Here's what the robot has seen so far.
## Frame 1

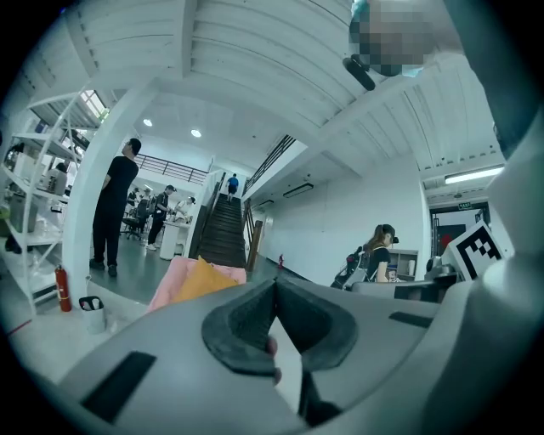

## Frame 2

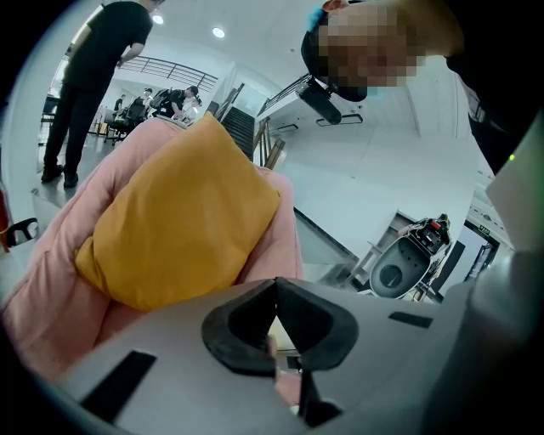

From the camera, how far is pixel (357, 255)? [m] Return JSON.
{"answer_m": 1.87}
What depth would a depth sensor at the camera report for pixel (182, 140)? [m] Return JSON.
{"answer_m": 0.22}
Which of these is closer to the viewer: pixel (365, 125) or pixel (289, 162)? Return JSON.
{"answer": "pixel (365, 125)"}
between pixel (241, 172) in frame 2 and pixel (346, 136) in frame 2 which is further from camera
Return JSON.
{"answer": "pixel (346, 136) in frame 2"}
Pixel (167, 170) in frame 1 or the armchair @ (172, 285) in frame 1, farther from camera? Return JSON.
{"answer": "pixel (167, 170) in frame 1"}
